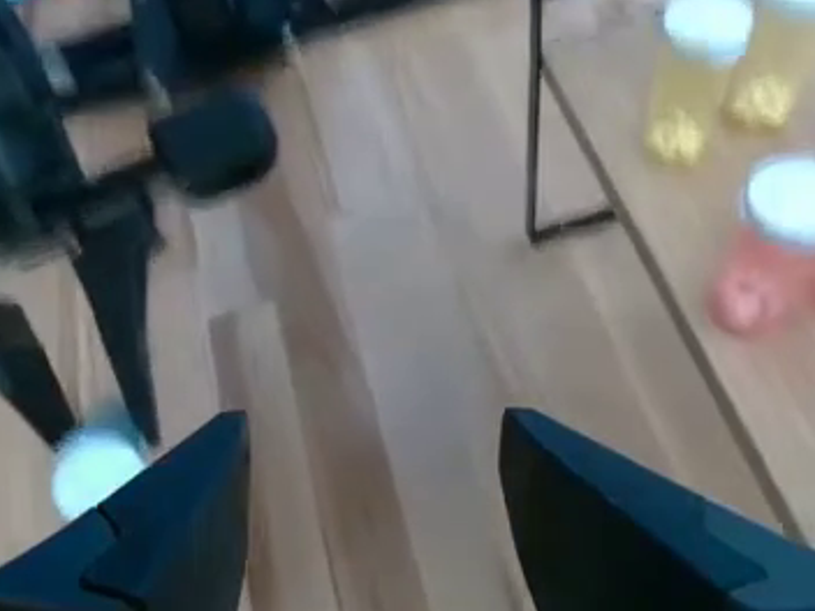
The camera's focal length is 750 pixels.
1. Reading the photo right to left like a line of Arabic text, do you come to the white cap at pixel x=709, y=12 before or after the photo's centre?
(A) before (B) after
(A)
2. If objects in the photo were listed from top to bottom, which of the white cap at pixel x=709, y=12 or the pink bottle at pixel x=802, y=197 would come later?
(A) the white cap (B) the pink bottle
(B)
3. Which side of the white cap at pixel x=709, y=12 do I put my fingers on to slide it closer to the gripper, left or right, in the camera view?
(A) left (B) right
(B)
